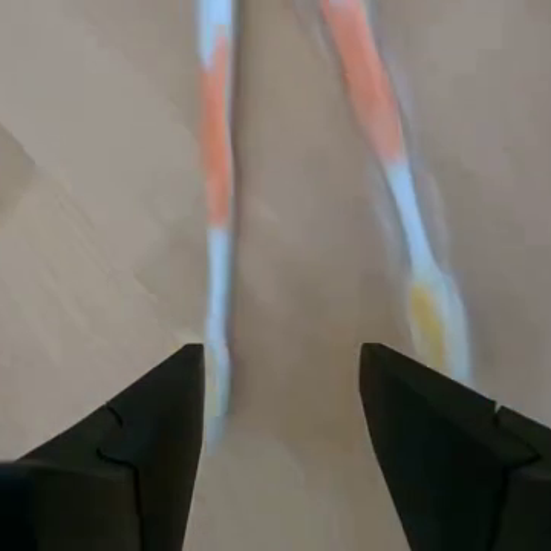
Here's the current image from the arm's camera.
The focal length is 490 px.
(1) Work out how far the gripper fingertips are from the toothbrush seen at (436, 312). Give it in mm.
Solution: 52
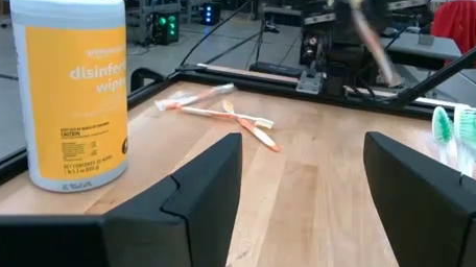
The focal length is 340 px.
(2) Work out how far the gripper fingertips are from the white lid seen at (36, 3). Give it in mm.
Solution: 321
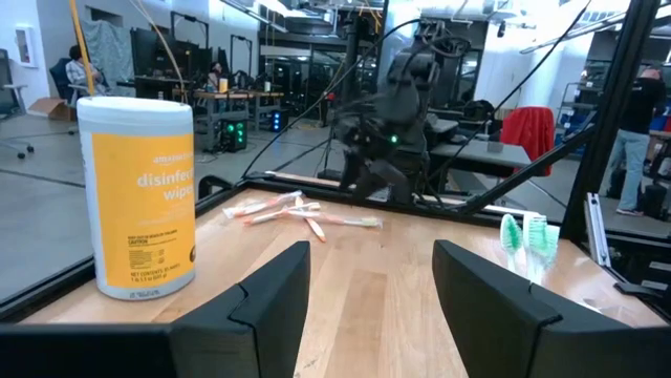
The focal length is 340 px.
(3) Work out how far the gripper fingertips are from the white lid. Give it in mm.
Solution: 313
